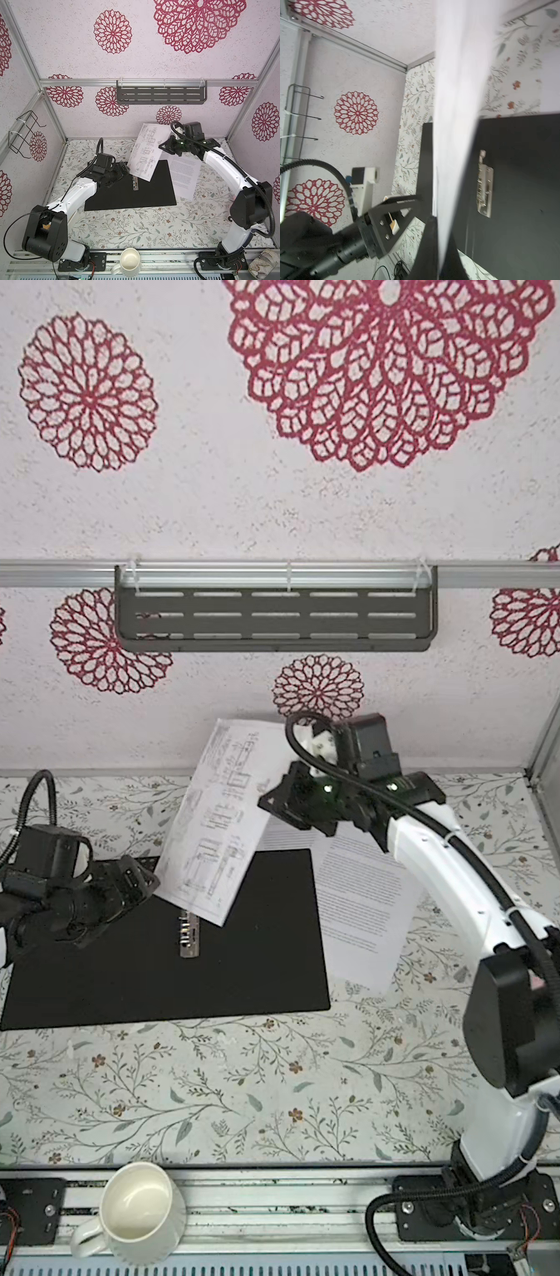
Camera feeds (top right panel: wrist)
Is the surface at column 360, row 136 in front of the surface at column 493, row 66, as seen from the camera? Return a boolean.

false

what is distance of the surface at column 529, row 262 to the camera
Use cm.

25.7 centimeters

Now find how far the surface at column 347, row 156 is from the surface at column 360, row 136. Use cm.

9.2 centimeters

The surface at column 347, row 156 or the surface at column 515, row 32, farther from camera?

the surface at column 347, row 156

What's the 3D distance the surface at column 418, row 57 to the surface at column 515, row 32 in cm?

42.1 centimeters

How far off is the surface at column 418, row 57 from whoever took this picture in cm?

66.0 centimeters

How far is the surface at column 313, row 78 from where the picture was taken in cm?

60.3 centimeters

